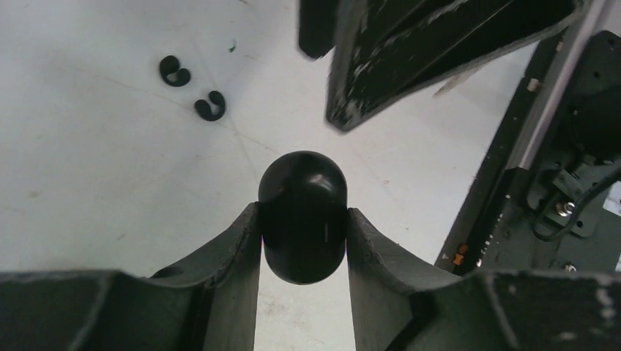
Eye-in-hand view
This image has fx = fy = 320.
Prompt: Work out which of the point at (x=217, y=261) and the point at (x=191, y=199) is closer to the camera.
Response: The point at (x=217, y=261).

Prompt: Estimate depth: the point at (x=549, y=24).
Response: 87 millimeters.

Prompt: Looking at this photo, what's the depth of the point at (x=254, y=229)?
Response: 123 millimeters.

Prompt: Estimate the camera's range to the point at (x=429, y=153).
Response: 288 millimeters.

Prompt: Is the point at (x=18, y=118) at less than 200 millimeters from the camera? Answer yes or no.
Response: No.

